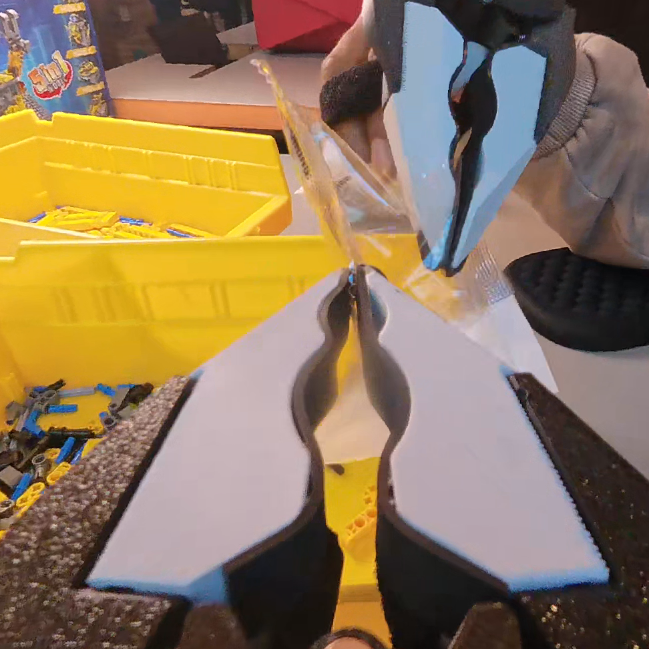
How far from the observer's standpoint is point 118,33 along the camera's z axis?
3.28 meters

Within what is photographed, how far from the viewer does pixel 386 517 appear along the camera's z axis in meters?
0.07

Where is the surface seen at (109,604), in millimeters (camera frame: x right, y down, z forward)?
(-24, 32, 63)

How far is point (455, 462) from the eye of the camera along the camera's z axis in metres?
0.08

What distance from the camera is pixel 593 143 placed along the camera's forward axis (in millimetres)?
343

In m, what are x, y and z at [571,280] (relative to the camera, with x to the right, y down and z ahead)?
(0.199, -0.033, 0.415)

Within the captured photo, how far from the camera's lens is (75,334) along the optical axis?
346 mm

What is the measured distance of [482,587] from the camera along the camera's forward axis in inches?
2.49

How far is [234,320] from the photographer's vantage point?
1.110 ft

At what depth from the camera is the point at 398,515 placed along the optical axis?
0.234 ft

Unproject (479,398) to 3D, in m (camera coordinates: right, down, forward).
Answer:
(0.027, 0.013, 0.090)

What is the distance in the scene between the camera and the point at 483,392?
91mm
